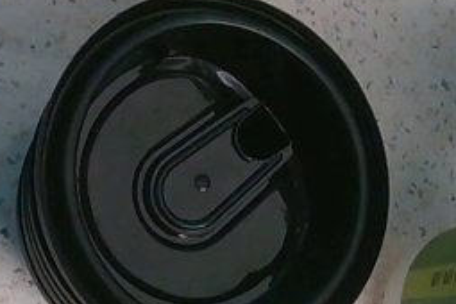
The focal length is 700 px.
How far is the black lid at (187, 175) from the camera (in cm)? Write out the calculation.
Actual size ~ 9.0 cm
Opposite edges: (29, 155), (387, 202)
Apparent size = sqrt((387 - 29)**2 + (202 - 155)**2) = 361 px
Distance = focal length * actual size / apparent size = 700 * 9.0 / 361 = 17.5 cm
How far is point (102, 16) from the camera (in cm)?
23.6
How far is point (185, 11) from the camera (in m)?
0.167
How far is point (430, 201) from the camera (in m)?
0.269
